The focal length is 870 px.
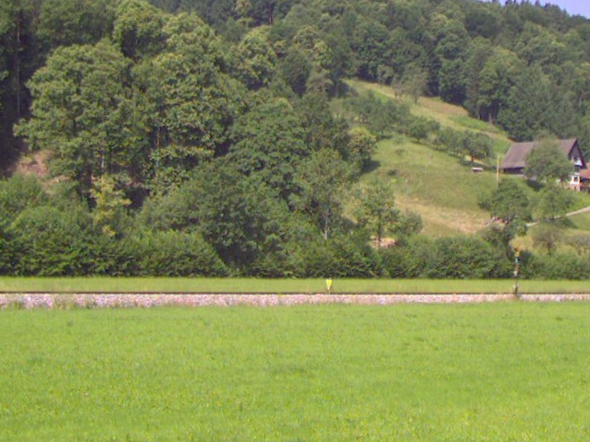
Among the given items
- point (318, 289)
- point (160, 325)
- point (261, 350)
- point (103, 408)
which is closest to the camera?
point (103, 408)

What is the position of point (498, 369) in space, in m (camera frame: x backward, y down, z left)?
(-27.26, 4.45, -6.23)

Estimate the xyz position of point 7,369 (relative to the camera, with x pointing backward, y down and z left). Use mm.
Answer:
(-22502, 3772, 7622)

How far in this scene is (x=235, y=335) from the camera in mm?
32978

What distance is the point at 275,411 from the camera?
62.5ft

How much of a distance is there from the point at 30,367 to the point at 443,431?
11812 mm

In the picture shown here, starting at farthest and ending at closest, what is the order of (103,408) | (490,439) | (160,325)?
(160,325), (103,408), (490,439)

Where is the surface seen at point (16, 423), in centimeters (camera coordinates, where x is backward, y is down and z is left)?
(-1661, 383, 547)

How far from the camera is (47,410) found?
707 inches

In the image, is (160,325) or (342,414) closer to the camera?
(342,414)

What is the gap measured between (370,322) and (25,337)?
16.8 m

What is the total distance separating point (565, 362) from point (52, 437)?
19.4m

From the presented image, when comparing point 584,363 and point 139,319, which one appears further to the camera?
point 139,319

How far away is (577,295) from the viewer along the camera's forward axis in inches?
2966

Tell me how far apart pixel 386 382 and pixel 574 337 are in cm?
1556

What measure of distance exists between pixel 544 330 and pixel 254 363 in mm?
18509

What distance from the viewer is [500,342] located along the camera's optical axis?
1343 inches

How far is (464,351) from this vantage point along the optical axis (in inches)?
1217

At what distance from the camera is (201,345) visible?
30.1 m

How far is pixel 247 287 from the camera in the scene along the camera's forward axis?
64970 mm

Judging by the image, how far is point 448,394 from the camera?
2236 centimetres

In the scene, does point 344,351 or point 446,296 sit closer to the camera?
point 344,351

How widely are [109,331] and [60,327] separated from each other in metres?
2.04
